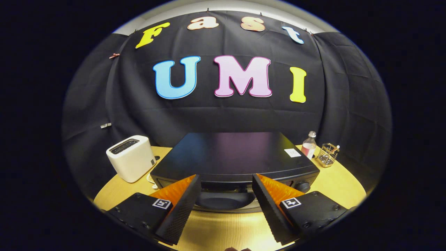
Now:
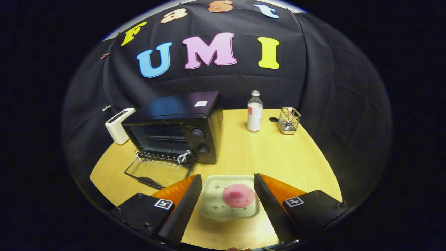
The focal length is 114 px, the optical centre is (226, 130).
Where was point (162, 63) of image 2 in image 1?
[186, 82]
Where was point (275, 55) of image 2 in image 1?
[303, 88]
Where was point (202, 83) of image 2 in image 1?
[234, 115]
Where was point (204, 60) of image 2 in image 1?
[238, 88]
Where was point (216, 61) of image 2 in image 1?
[251, 91]
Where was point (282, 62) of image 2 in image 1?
[307, 95]
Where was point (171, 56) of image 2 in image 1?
[198, 75]
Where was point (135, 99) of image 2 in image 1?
[144, 123]
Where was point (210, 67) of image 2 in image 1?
[243, 97]
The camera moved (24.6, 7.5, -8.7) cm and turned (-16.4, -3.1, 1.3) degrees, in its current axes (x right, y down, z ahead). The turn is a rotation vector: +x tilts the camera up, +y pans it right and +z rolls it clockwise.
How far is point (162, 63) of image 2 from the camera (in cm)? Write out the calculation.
Same point in image 1: (186, 82)
Lens distortion: too large to triangulate
Depth ≈ 59.8 cm
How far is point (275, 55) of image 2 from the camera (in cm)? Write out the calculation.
Same point in image 1: (303, 88)
Lens distortion: too large to triangulate
Depth ≈ 59.8 cm
